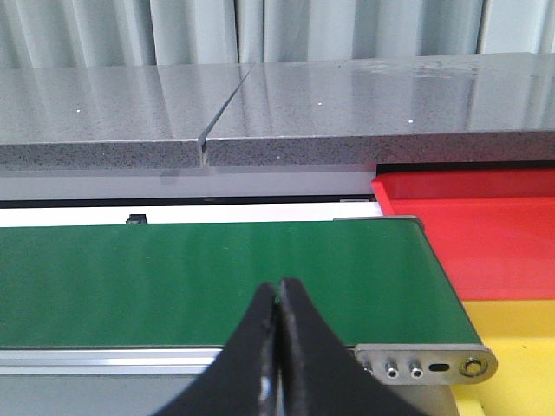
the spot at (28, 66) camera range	117.4 cm.
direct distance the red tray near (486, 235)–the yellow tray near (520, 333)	16.1 cm.
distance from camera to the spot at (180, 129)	56.7 cm.
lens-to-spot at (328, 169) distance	54.8 cm.
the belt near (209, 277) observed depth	31.8 cm.
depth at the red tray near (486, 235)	47.8 cm.
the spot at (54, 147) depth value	54.0 cm.
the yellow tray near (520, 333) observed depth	33.7 cm.
